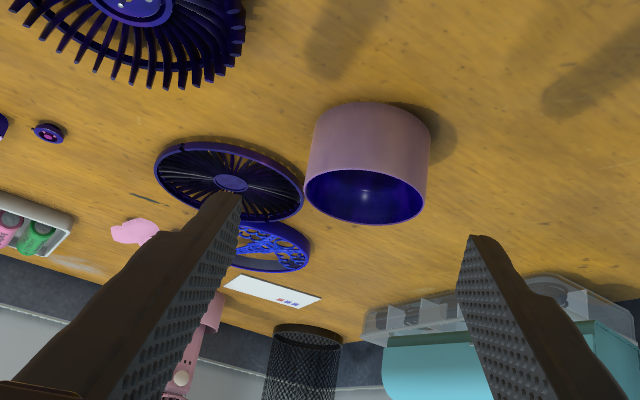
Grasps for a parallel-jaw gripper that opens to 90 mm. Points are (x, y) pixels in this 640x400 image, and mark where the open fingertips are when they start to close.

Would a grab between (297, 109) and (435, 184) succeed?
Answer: Yes

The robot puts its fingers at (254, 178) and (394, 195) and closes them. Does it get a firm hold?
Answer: No

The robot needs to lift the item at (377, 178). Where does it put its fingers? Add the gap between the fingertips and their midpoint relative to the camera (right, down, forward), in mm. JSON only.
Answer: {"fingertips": [[290, 139], [452, 160]], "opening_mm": 78, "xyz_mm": [24, -24, 269]}

